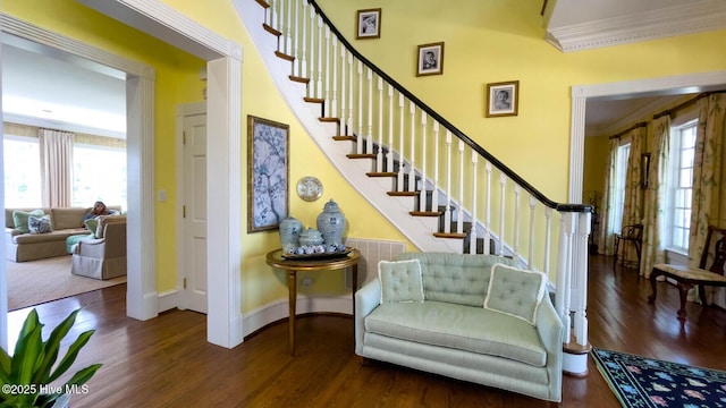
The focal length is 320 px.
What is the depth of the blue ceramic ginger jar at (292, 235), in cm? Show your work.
Endpoints: (290, 216), (290, 253)
True size ≈ 31.2 cm
Size in the image = 253 − 216 = 37 px
Distance = focal length × true size ÷ size in the image = 320 × 31.2 ÷ 37 = 269.8 cm
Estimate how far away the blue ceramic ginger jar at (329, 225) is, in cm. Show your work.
Endpoints: (331, 199), (331, 245)
True size ≈ 40.2 cm
Size in the image = 245 − 199 = 46 px
Distance = focal length × true size ÷ size in the image = 320 × 40.2 ÷ 46 = 279.7 cm
